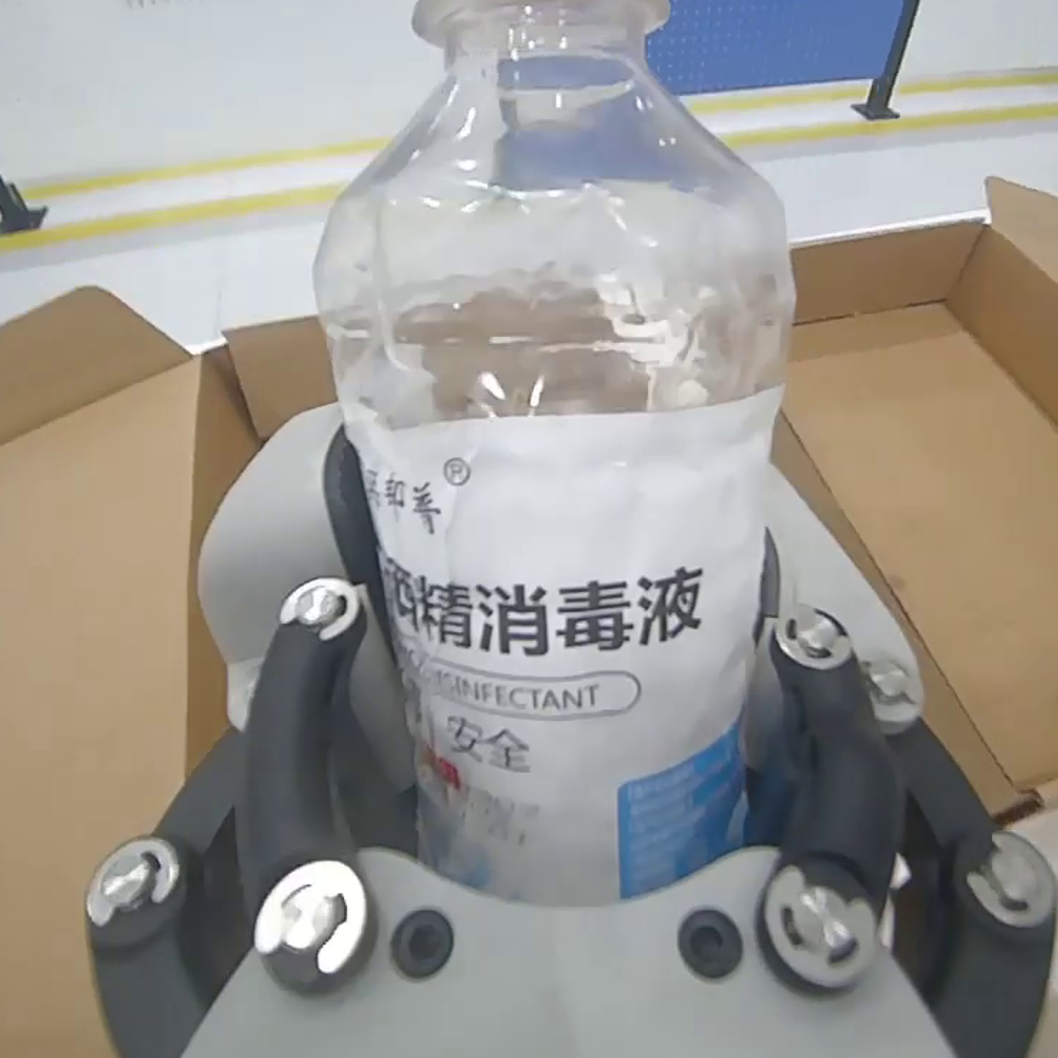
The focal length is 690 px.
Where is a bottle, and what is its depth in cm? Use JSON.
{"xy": [556, 294], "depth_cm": 8.0}
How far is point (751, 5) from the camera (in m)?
2.16
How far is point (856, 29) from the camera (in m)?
2.28
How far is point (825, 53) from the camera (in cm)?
232.7
